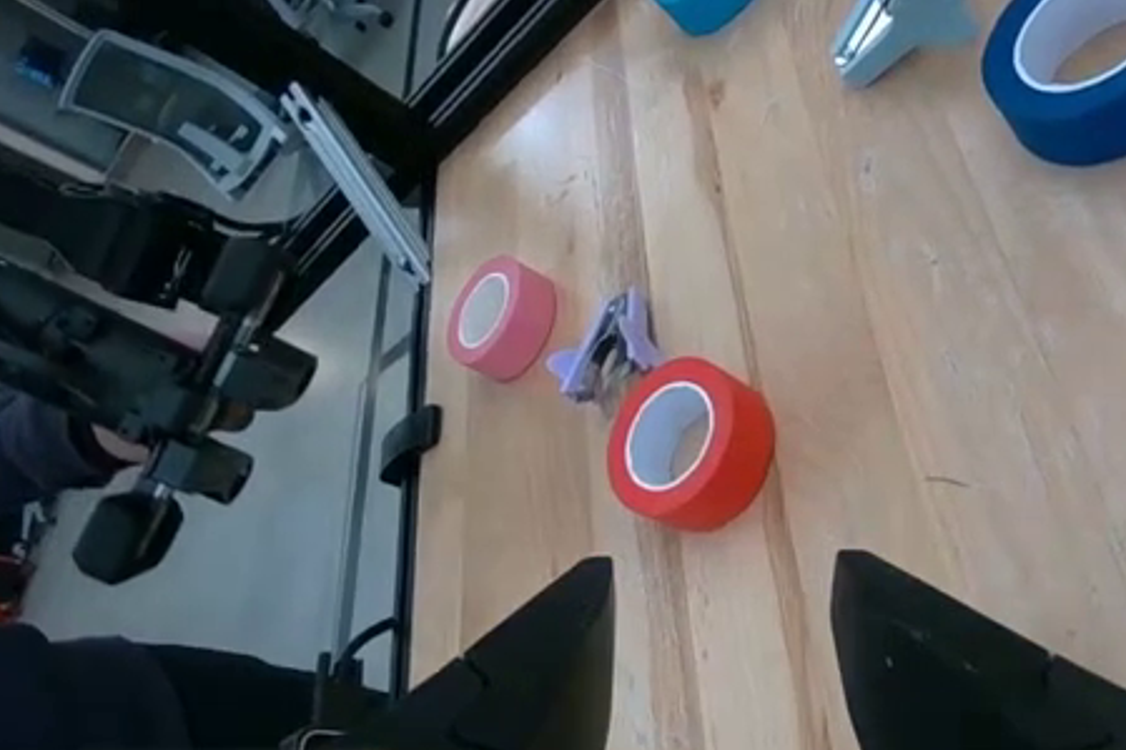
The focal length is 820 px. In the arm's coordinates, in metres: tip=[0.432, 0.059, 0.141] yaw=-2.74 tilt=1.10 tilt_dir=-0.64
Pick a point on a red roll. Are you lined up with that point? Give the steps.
Red roll: pixel (693, 492)
Going straight down, the gripper lands at: (1092, 729)
Offset right in the picture ≈ -0.098 m
Offset up in the picture ≈ 0.087 m
Picture right, in the arm's axes = (cos(yaw), sin(yaw)) = (cos(-2.74), sin(-2.74)) = (-0.920, -0.391)
Picture up, in the arm's axes = (-sin(yaw), cos(yaw)) = (0.391, -0.920)
Move = offset right × picture right + offset up × picture up = -0.098 × (-0.920, -0.391) + 0.087 × (0.391, -0.920) = (0.124, -0.042) m
Goal = tip + move = (0.432, 0.059) + (0.124, -0.042) = (0.556, 0.017) m
Length of the move = √(0.124² + (-0.042)²) = 0.131 m
Lined up (within 0.02 m)? 0.131 ≥ 0.02, so no
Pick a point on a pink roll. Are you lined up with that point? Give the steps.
Pink roll: pixel (502, 314)
Going straight down, the gripper lands at: (1092, 729)
Offset right in the picture ≈ -0.211 m
Offset up in the picture ≈ 0.221 m
Picture right, in the arm's axes = (cos(yaw), sin(yaw)) = (cos(-2.74), sin(-2.74)) = (-0.920, -0.391)
Picture up, in the arm's axes = (-sin(yaw), cos(yaw)) = (0.391, -0.920)
Move = offset right × picture right + offset up × picture up = -0.211 × (-0.920, -0.391) + 0.221 × (0.391, -0.920) = (0.281, -0.121) m
Goal = tip + move = (0.432, 0.059) + (0.281, -0.121) = (0.713, -0.062) m
Length of the move = √(0.281² + (-0.121)²) = 0.306 m
Lined up (within 0.02 m)? 0.306 ≥ 0.02, so no
